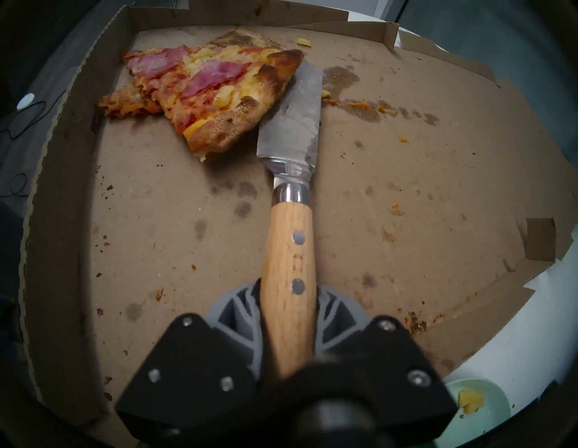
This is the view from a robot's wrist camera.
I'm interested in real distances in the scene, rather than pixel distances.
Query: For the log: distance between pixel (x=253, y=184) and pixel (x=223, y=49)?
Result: My estimate is 15.2 centimeters.
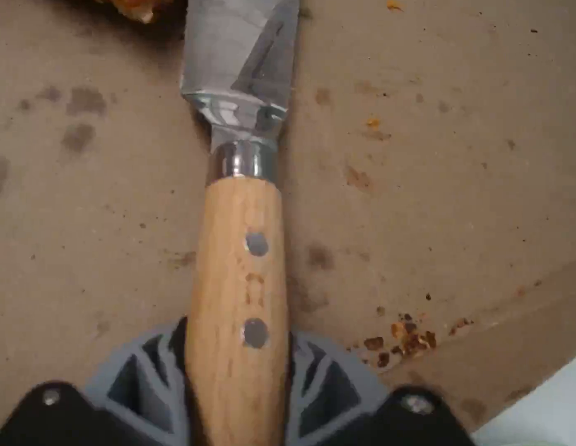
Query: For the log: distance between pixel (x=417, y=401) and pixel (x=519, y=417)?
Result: My estimate is 11.4 centimeters.
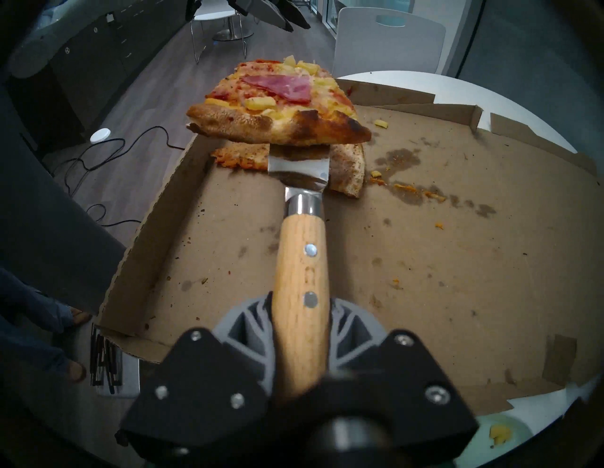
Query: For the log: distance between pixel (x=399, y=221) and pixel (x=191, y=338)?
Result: My estimate is 24.0 centimeters.
